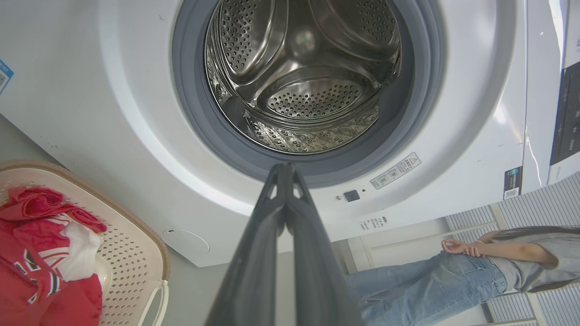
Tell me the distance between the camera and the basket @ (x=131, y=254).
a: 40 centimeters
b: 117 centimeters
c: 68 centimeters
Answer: a
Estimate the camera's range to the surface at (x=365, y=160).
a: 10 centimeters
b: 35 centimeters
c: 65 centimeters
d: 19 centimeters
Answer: b
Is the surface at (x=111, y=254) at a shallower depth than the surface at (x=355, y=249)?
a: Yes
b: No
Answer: a
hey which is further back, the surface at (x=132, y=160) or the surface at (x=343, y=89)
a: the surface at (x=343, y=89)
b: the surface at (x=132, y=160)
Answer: a
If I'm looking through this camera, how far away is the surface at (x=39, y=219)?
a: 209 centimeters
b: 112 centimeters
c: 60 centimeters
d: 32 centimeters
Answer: d
